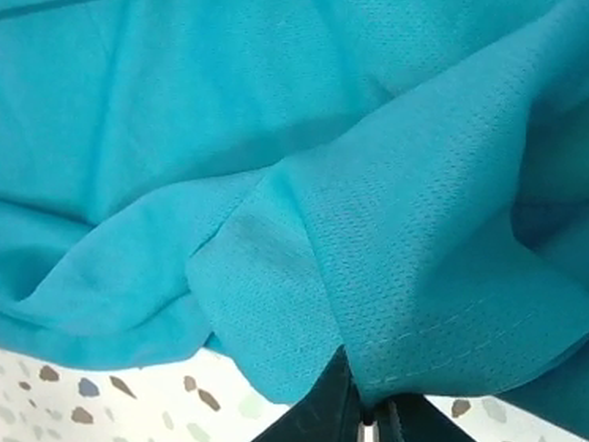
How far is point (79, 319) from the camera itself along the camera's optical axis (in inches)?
10.67

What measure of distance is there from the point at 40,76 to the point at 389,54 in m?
0.17

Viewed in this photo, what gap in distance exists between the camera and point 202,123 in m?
0.24

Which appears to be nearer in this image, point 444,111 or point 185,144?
point 444,111

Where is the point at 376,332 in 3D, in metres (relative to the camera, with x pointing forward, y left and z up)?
(0.112, -0.015, -0.020)

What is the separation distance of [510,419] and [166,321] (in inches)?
5.80

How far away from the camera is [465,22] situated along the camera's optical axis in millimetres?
170

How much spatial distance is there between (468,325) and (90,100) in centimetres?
20.2

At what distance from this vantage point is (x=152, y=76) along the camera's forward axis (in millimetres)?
246

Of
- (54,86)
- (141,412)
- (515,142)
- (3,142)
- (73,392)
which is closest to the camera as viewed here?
(515,142)

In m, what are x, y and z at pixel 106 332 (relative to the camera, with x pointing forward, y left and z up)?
(0.277, 0.081, -0.049)

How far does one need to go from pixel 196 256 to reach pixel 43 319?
13.9cm

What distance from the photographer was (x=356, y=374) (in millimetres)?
110

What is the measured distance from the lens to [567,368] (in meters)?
0.14

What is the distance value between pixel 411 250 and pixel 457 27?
0.08m

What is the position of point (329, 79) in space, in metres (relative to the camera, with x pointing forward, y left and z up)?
(0.206, -0.012, 0.045)

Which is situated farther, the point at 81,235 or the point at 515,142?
the point at 81,235

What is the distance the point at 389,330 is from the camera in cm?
11.2

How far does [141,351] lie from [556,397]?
19.8 centimetres

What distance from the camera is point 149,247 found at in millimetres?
246

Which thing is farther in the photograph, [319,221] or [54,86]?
[54,86]

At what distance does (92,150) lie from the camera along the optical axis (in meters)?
0.28

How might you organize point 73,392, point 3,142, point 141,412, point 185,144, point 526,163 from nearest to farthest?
point 526,163 → point 185,144 → point 3,142 → point 141,412 → point 73,392
